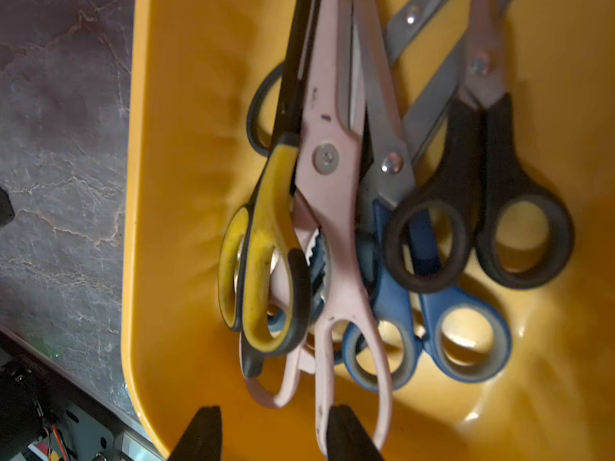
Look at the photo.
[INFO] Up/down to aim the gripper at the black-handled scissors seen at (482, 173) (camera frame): up
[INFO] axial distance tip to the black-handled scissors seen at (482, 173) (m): 0.054
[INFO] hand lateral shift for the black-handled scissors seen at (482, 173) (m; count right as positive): 0.073
